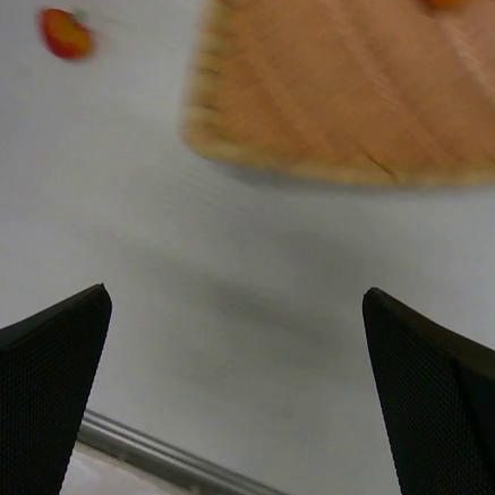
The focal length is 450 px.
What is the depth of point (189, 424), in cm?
29.4
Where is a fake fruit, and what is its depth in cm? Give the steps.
Position in the image: (68, 39)
Edges: (48, 48), (77, 20)
Span in pixels = sqrt((77 - 48)^2 + (48 - 20)^2) = 40 px
Physical span ≈ 2.0 cm
Depth = focal length * physical span / span in pixels = 450 * 2.0 / 40 = 22.5 cm
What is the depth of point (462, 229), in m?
0.224
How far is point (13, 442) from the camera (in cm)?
9.1
